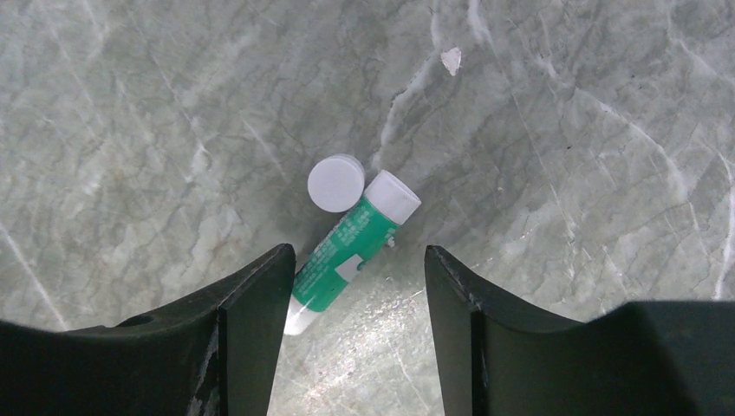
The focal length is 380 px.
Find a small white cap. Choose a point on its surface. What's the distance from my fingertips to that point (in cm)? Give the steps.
Where the fingertips would meet: pixel (359, 253), depth ≈ 14.9 cm
Small white cap: pixel (335, 184), depth ≈ 13.4 cm
Ahead = object depth - fingertip depth = 13.4 - 14.9 = -1.5 cm
Right of the fingertips ≈ -0.8 cm
Down from the fingertips ≈ -2.7 cm
Distance = √(ahead² + right² + down²) = √((-1.5)² + (-0.8)² + (-2.7)²) = 3.2 cm
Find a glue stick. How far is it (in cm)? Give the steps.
Position in the image: (389, 203)
Edges: (324, 240), (358, 271)
Apparent span = √((358 - 324)² + (271 - 240)²) = 46 px
Real span ≈ 1.7 cm
Distance from the camera = focal length · real span / apparent span = 380 · 1.7 / 46 = 14.0 cm
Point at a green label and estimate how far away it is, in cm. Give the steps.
Position in the image: (355, 240)
Edges: (299, 301), (380, 213)
Apparent span = √((380 - 299)² + (301 - 213)²) = 120 px
Real span ≈ 4.6 cm
Distance from the camera = focal length · real span / apparent span = 380 · 4.6 / 120 = 14.6 cm
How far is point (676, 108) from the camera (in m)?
0.146
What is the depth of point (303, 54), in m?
0.144
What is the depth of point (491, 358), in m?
0.066
